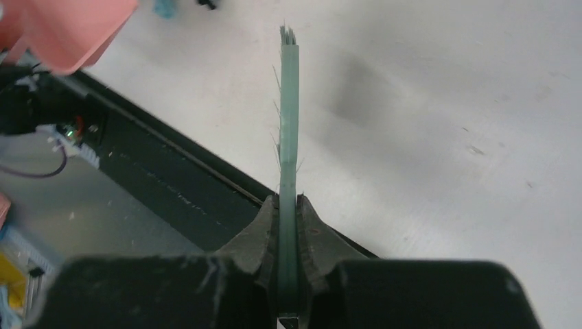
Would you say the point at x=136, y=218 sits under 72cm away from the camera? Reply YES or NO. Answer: YES
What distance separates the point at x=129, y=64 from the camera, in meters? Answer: 0.488m
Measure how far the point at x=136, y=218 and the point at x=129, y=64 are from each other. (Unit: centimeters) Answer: 27.6cm
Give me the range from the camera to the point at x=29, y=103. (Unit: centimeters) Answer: 50.2cm
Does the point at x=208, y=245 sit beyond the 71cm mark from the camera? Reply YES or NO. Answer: NO
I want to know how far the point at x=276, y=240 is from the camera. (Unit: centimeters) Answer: 9.4cm
